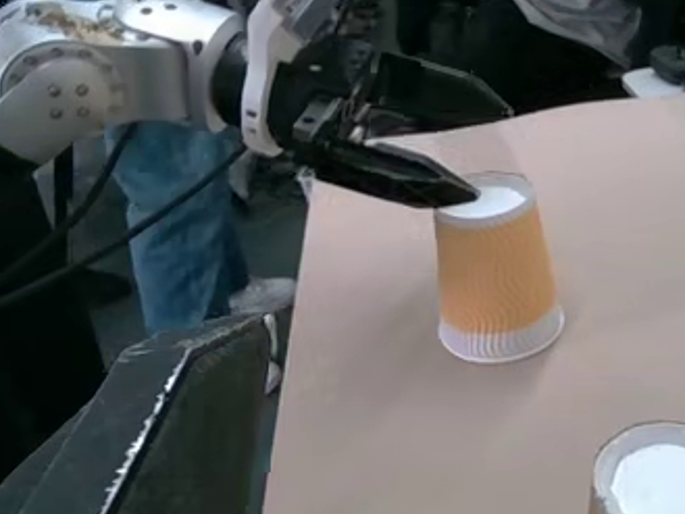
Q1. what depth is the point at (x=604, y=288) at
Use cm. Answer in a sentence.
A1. The distance from the camera to the point at (x=604, y=288) is 46.1 cm.

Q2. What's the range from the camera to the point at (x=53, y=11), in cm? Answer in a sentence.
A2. The camera sees the point at (x=53, y=11) at a depth of 40.0 cm.

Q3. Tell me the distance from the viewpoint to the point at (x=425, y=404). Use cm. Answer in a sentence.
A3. The distance from the camera to the point at (x=425, y=404) is 40.8 cm.

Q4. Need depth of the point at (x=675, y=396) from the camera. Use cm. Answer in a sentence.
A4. The distance between the lens and the point at (x=675, y=396) is 37.5 cm.

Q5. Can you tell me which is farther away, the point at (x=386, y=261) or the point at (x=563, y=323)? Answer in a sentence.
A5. For the point at (x=386, y=261) versus the point at (x=563, y=323), the deeper object is the point at (x=386, y=261).

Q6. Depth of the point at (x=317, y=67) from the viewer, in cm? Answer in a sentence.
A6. Measured from the camera, the point at (x=317, y=67) is 37.7 cm away.

